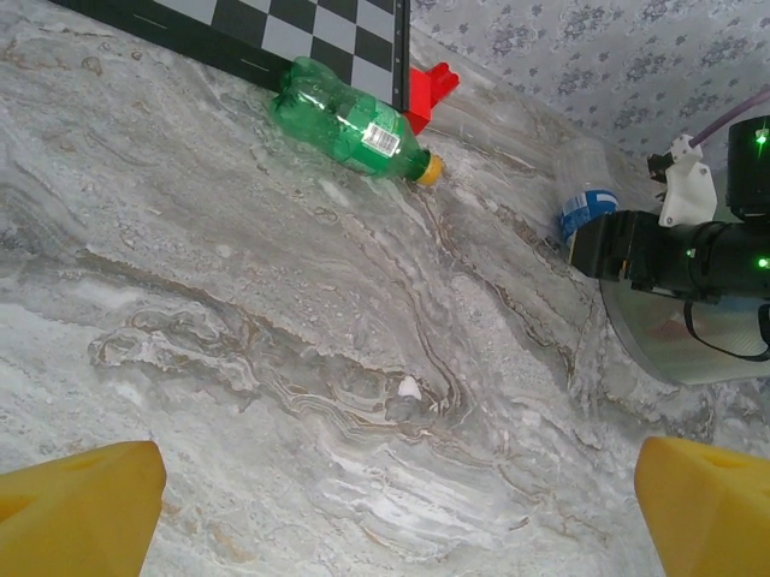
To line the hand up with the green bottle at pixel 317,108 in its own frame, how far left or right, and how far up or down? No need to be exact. Shift 6 cm to the left and 4 cm up.
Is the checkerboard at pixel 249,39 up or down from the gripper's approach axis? For pointing at the checkerboard at pixel 249,39, the required vertical shift in the tool frame is up.
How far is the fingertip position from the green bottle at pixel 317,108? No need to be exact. It measures 33 cm.
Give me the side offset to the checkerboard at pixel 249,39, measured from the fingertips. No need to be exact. Looks like 12 cm to the left.
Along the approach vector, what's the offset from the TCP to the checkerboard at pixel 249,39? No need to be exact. Around 35 cm to go.
